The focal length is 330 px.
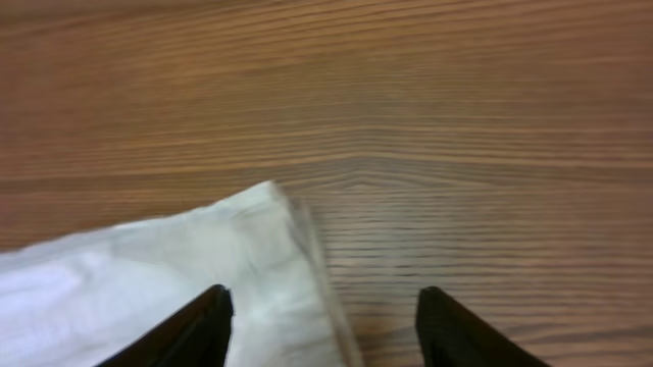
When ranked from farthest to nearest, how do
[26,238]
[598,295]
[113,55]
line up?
[113,55] → [26,238] → [598,295]

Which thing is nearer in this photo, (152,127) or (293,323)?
(293,323)

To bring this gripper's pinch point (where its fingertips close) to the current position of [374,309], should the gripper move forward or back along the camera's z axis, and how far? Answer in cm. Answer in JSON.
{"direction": "forward", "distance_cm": 9.3}

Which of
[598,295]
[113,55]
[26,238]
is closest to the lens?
[598,295]

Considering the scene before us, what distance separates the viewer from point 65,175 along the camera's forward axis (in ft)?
0.787

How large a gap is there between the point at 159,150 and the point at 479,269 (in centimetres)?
22.6

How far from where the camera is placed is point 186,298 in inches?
7.88

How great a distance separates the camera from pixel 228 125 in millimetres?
241

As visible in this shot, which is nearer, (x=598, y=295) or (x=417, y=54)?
(x=598, y=295)

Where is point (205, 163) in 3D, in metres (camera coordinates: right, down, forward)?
(-0.083, -0.013, 0.232)

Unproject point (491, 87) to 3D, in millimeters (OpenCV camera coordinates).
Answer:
(117, -66, 230)

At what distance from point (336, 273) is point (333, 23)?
194mm

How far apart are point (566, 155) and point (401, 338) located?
0.154 meters

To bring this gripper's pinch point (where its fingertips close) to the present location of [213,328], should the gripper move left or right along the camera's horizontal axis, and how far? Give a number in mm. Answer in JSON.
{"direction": "left", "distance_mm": 27}

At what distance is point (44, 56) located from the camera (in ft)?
0.937

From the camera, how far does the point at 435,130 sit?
0.731 feet

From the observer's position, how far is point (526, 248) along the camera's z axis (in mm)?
190

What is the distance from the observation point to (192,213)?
0.219m

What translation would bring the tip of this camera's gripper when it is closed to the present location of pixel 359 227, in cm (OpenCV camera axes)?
(2.2, -0.7, 11.0)

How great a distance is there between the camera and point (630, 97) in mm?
217

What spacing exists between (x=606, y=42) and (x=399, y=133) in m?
0.164

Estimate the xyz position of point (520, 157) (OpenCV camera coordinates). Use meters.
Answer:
(0.126, -0.016, 0.210)

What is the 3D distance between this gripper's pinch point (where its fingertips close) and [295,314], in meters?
0.106

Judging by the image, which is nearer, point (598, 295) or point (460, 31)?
point (598, 295)

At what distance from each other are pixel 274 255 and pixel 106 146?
6.15 inches

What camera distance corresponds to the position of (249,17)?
0.277 meters

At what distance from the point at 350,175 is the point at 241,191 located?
0.073 meters
